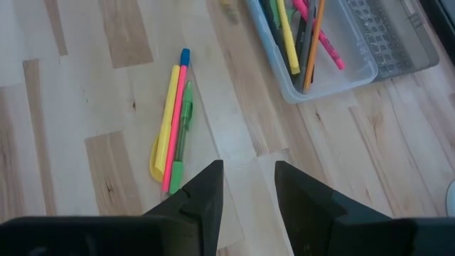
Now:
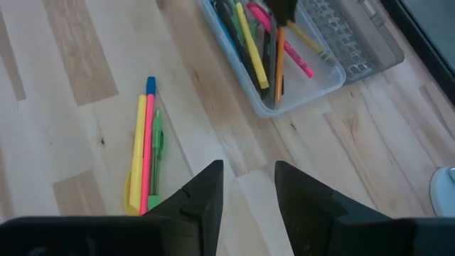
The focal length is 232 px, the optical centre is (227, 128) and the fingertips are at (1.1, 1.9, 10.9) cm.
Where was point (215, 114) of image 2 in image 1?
[243, 93]
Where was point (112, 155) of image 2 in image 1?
[142, 119]
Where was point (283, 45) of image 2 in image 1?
[318, 34]
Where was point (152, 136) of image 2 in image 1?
[182, 106]
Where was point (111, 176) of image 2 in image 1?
[139, 139]
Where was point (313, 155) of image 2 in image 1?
[334, 146]
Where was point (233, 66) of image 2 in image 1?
[266, 48]
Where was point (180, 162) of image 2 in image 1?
[205, 133]
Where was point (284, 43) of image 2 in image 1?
[319, 32]
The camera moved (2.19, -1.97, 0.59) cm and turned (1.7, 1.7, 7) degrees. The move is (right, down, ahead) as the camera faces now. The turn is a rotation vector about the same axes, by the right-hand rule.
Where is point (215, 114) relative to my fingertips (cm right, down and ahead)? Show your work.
In image 1: (243, 93)
Lens distortion: small
Corrected for the turn = (243, 93) rotated by (-1.7, -1.7, -7) degrees = (232, 99)
Disparity in x = 232 - 215 = 17 px
Pixels from centre = 232 - 227 = 5 px
Depth = (focal length * move right - pixels from centre * move ahead) / disparity = (232 * 2.19 - 5 * 0.59) / 17 = (508.08 - 2.95) / 17 = 505.13 / 17 = 29.7 cm
Right of the camera = (x - centre x) * depth / focal length = (215 - 227) * 29.7 / 232 = -1.5 cm
Down from the camera = (y - centre y) * depth / focal length = (114 - 128) * 29.7 / 232 = -1.8 cm
Offset = (right, down, depth) - fingertips = (-1.5, -1.8, 29.7) - (1.1, 1.9, 10.9) = (-2.6, -3.7, 18.8) cm
Between the fingers? no
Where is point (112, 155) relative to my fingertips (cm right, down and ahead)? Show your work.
In image 1: (142, 119)
Lens distortion: small
Corrected for the turn = (142, 119) rotated by (-1.7, -1.7, -7) degrees = (134, 137)
Disparity in x = 134 - 112 = 22 px
Pixels from centre = 134 - 227 = -93 px
Depth = (focal length * move right - pixels from centre * move ahead) / disparity = (232 * 2.19 - (-93) * 0.59) / 22 = (508.08 - (-54.87)) / 22 = 562.95 / 22 = 25.6 cm
Right of the camera = (x - centre x) * depth / focal length = (112 - 227) * 25.6 / 232 = -12.7 cm
Down from the camera = (y - centre y) * depth / focal length = (155 - 128) * 25.6 / 232 = 3.0 cm
Offset = (right, down, depth) - fingertips = (-12.7, 3.0, 25.6) - (1.1, 1.9, 10.9) = (-13.8, 1.1, 14.7) cm
Between the fingers? no
